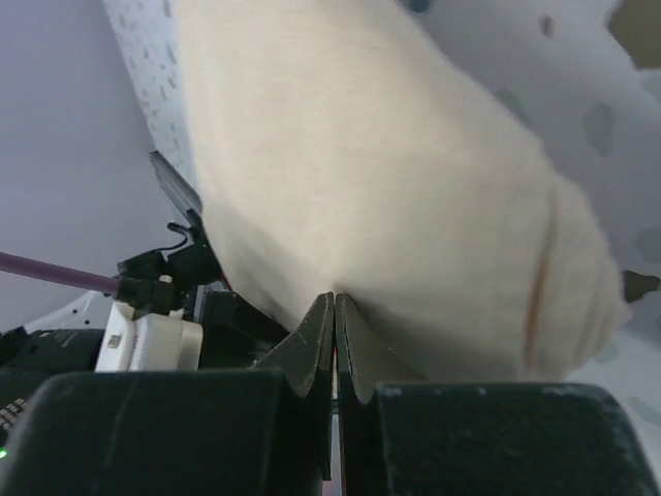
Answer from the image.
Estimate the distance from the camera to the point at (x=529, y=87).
11.9 cm.
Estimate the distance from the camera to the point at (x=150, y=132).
71.5 cm.
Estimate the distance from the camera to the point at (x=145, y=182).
75.8 cm.
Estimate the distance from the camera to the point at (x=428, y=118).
11.0 cm.
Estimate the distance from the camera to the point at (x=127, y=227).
78.8 cm.
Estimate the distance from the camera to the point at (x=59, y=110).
61.9 cm.
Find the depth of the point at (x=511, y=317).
10.9 cm.
